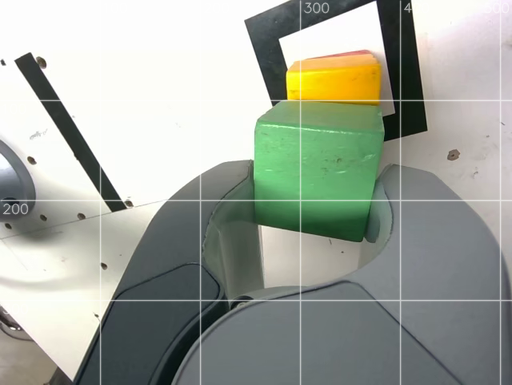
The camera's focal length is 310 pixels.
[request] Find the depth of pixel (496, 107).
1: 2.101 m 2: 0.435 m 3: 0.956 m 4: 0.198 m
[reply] 4
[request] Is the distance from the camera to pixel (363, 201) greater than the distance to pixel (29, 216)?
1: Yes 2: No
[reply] 2
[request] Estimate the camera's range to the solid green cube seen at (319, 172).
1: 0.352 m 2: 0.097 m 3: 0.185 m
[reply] 2
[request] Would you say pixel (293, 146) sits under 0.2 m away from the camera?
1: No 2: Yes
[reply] 2
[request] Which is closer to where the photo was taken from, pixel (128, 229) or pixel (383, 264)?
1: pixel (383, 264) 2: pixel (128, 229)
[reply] 1
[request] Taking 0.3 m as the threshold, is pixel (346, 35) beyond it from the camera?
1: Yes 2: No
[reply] 2
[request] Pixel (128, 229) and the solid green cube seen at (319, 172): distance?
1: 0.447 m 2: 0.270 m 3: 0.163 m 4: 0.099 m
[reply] 2
